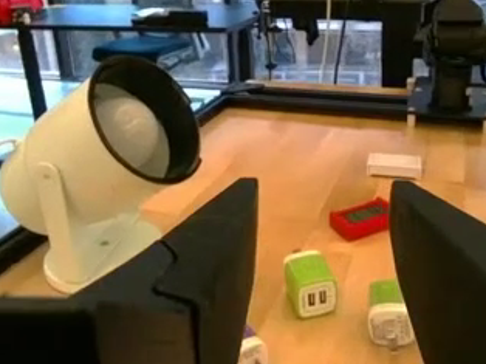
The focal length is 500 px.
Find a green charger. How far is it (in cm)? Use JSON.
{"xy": [310, 281], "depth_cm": 36.8}
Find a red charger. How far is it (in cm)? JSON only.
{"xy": [358, 222], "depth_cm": 47.6}
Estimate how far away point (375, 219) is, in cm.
48.1
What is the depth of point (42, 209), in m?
0.389
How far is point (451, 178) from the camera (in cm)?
57.9
